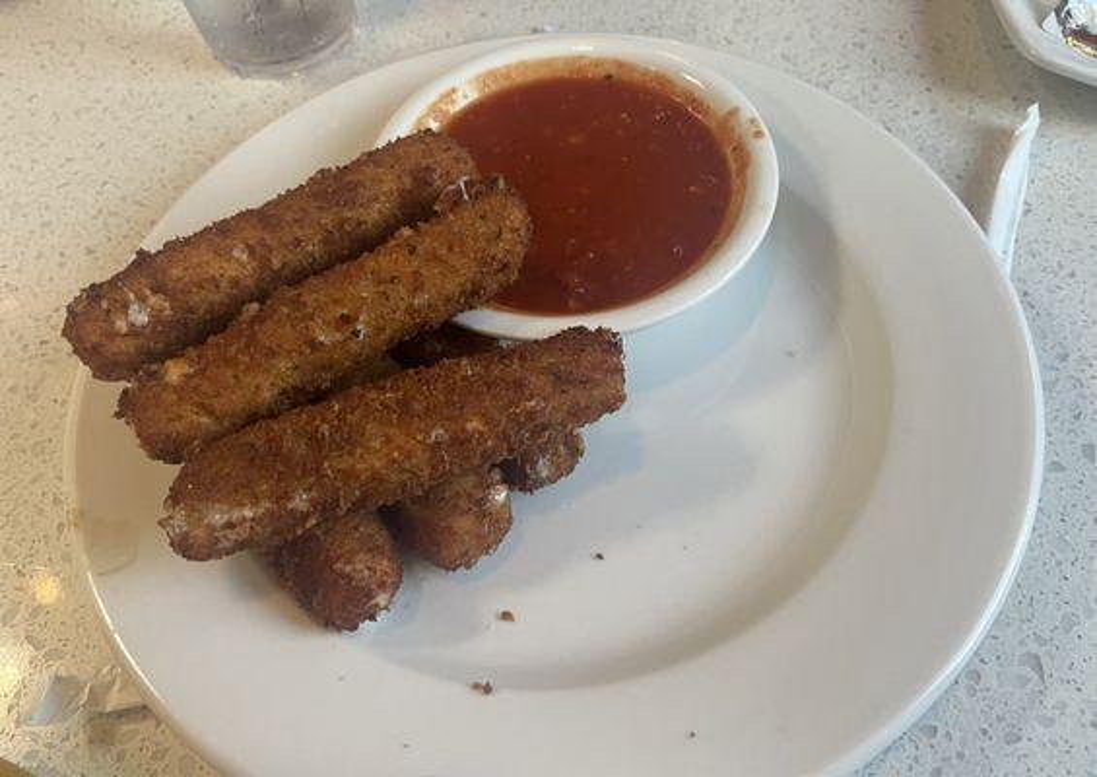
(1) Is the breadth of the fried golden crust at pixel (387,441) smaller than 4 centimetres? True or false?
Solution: True
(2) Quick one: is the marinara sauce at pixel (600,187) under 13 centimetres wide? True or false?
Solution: True
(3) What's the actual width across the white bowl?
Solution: 9.6 centimetres
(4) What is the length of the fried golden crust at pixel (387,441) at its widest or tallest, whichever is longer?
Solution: 11.1 centimetres
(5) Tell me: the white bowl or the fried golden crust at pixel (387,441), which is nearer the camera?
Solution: The fried golden crust
